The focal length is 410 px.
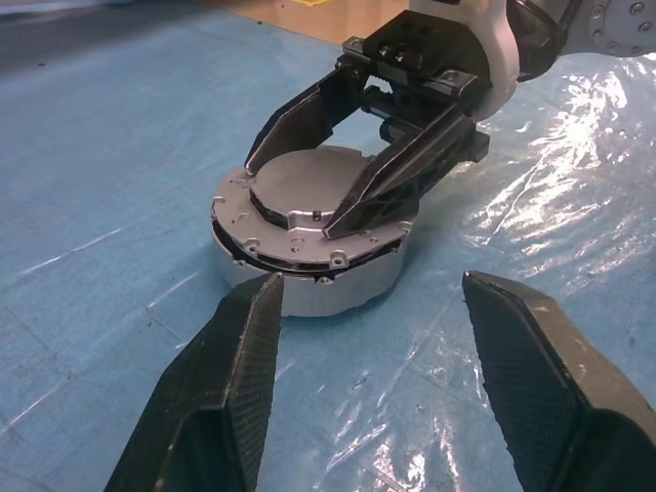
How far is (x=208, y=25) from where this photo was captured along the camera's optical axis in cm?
49.1

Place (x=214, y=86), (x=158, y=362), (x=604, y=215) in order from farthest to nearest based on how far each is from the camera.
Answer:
1. (x=214, y=86)
2. (x=604, y=215)
3. (x=158, y=362)

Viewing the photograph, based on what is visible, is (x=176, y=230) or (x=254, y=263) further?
(x=176, y=230)

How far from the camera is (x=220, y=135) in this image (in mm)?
297

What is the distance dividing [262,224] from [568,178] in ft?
0.698

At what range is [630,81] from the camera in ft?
1.282

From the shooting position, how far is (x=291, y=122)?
198 millimetres

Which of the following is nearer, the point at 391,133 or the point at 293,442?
the point at 293,442

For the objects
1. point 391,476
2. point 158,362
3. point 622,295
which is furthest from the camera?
point 622,295

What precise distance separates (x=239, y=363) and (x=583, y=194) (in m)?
0.262

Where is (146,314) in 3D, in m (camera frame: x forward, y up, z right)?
(0.181, -0.029, -0.083)

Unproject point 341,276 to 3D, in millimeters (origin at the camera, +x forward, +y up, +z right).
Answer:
(162, -10, 4)

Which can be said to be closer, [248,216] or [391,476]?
[391,476]

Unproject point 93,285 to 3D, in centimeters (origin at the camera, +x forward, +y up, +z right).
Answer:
(19.2, -1.7, -11.4)

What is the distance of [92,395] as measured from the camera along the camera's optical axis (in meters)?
0.153

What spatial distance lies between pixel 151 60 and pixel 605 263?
430 mm

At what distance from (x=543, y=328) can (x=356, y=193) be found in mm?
101

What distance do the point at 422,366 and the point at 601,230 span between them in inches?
5.76

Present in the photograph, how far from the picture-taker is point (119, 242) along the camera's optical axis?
21.4 centimetres

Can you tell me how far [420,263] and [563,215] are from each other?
101mm

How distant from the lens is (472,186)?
0.846 ft

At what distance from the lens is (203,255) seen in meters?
0.208

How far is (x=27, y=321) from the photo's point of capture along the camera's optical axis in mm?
176
